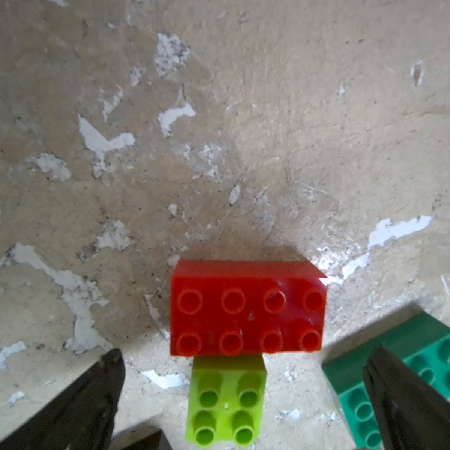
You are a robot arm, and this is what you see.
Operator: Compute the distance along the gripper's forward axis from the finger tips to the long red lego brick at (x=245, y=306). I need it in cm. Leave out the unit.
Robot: 1.2
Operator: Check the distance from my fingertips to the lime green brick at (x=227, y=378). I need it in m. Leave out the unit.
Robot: 0.017
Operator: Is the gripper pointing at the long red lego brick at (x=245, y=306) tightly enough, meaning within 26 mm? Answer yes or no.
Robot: yes
